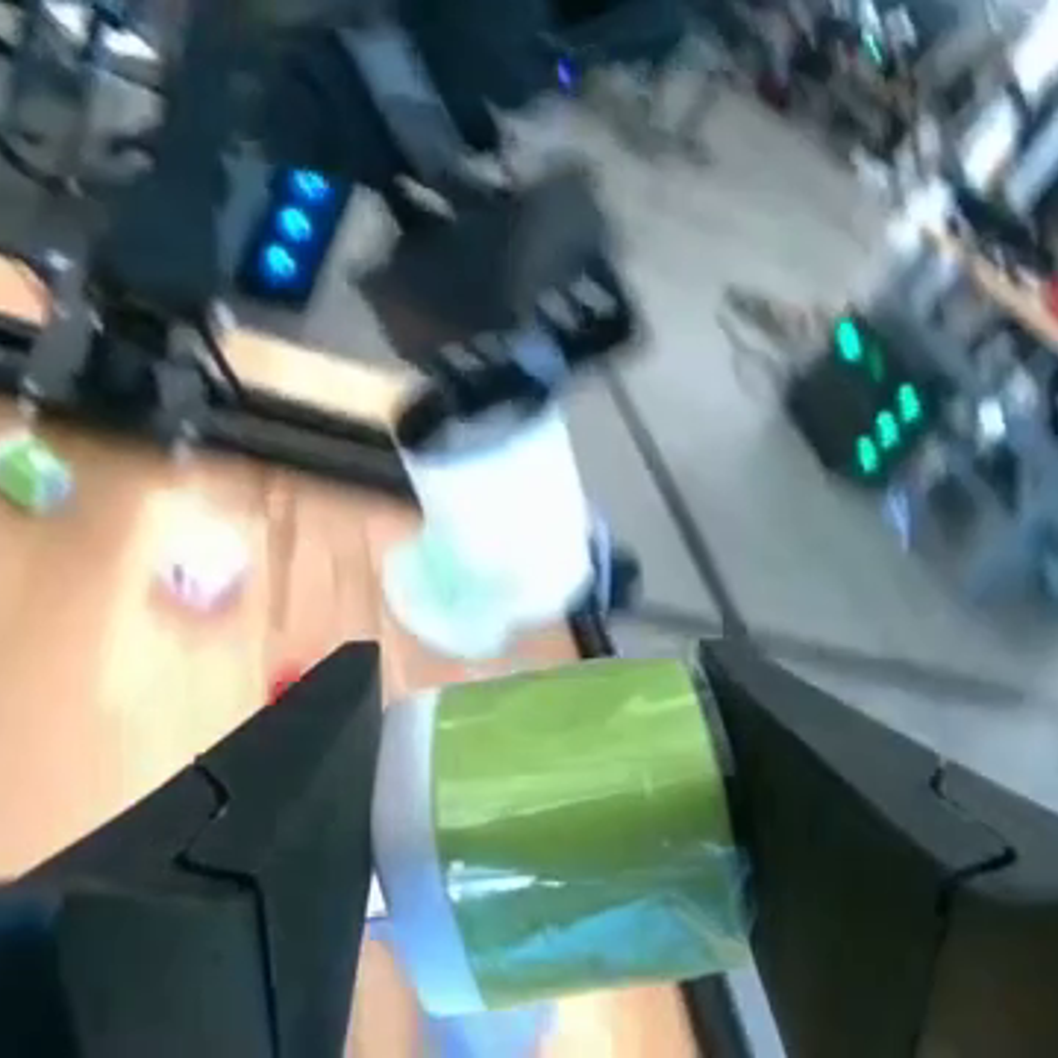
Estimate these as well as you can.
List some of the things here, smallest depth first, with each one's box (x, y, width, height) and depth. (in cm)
1. green and white cube: [373, 658, 376, 359], 8.9 cm
2. pink and white object: [159, 523, 91, 88], 59.5 cm

